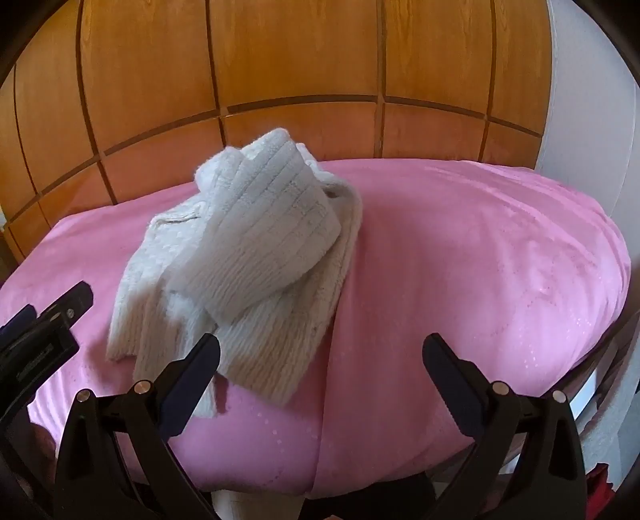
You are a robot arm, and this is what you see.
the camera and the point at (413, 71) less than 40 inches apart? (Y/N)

Y

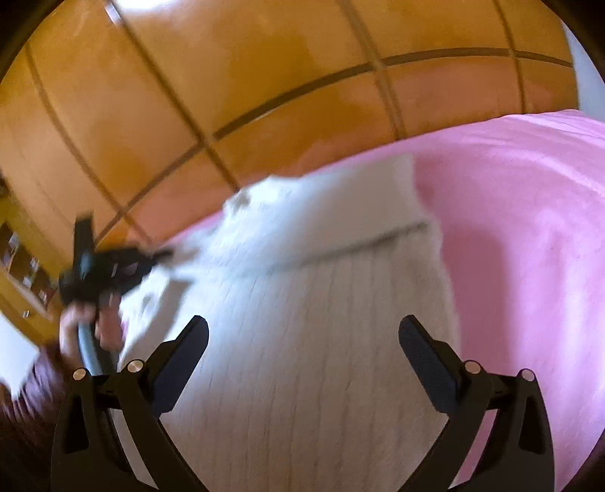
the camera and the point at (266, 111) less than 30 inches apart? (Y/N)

Y

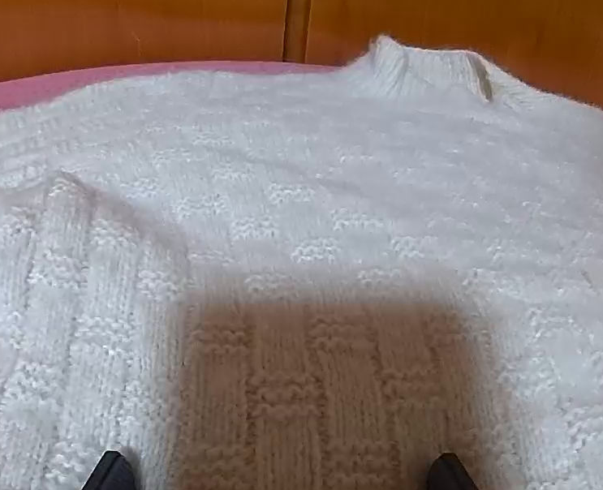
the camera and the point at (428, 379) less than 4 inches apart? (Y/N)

N

